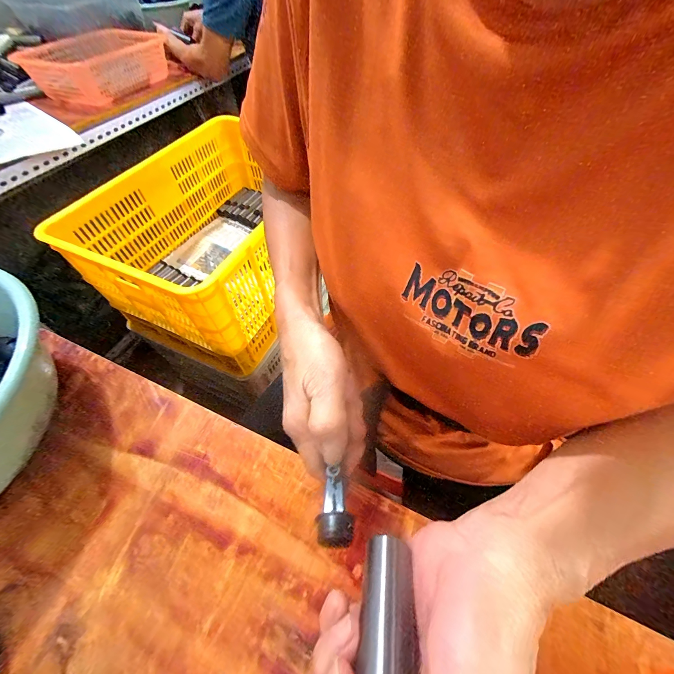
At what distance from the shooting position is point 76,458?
0.28 m

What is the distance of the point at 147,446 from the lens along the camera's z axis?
288 mm

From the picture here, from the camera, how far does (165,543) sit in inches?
9.54

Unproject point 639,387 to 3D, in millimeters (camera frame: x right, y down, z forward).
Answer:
(167, 28, 164)

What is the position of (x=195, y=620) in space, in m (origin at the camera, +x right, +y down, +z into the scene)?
(-0.104, 0.208, 0.218)

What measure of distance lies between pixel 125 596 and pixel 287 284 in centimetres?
27.1

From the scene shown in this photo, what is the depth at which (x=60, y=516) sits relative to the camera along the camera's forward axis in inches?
10.04

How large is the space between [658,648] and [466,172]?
34.5 cm

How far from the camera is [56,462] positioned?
0.28 m

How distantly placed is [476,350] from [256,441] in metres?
0.22

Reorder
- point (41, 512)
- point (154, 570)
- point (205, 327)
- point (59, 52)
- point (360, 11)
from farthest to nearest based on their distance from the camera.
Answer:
point (59, 52) > point (205, 327) > point (41, 512) > point (154, 570) > point (360, 11)

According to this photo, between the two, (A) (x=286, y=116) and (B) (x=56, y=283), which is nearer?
(A) (x=286, y=116)

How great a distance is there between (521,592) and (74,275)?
1245mm

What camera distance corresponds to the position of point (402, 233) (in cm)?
19.7

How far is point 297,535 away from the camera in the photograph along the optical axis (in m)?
0.25

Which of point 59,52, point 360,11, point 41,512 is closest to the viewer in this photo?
point 360,11

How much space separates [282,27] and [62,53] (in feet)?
3.40

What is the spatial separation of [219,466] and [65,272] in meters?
1.00

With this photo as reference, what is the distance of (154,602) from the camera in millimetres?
221

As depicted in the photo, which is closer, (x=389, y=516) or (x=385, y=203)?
(x=385, y=203)

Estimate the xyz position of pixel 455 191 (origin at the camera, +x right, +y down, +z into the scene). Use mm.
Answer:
(68, -83, 169)

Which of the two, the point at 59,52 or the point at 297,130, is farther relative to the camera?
the point at 59,52

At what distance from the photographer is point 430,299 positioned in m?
0.20
